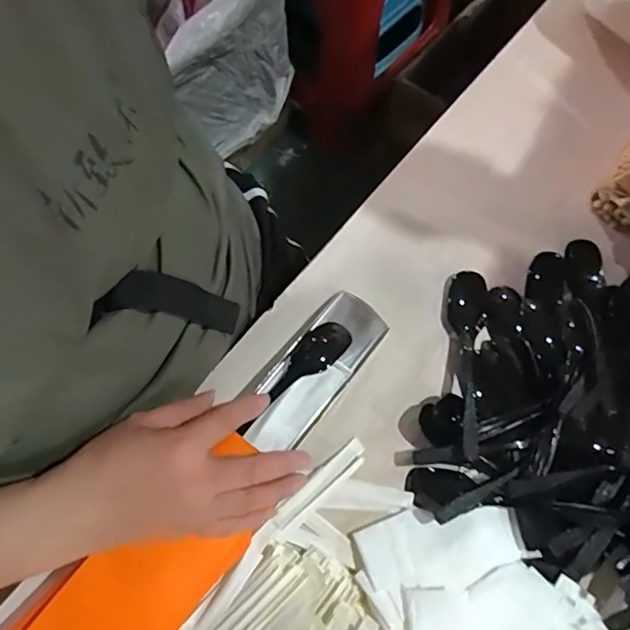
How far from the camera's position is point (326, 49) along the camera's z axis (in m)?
0.914

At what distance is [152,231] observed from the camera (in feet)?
0.956

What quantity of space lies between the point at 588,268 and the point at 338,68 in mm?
689

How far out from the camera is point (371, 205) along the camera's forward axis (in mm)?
455

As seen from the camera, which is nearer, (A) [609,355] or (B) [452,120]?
(A) [609,355]

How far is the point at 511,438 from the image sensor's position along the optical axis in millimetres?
402

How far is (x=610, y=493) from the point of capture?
39.3 centimetres

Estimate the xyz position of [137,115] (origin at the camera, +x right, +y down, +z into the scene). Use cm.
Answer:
(-8.4, -9.5, 24.4)

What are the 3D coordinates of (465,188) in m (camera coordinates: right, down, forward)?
(0.133, -0.112, 0.454)

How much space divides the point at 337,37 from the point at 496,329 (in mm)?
683

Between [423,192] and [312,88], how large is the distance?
2.144 feet

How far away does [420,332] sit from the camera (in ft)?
1.454

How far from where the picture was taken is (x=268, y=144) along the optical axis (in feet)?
3.683

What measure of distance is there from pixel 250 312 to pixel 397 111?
0.648 metres

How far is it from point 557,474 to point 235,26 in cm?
67.0

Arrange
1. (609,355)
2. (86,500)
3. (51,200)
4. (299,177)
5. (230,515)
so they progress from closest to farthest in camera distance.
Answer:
(51,200) → (86,500) → (230,515) → (609,355) → (299,177)

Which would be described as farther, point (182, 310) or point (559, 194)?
point (559, 194)

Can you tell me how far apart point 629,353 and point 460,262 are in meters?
0.148

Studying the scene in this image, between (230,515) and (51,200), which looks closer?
(51,200)

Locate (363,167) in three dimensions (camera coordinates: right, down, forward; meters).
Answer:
(0.098, -0.301, 1.046)

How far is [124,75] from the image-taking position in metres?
0.231

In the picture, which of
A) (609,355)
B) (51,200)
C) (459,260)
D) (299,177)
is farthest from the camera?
(299,177)

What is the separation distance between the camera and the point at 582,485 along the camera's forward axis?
15.57 inches
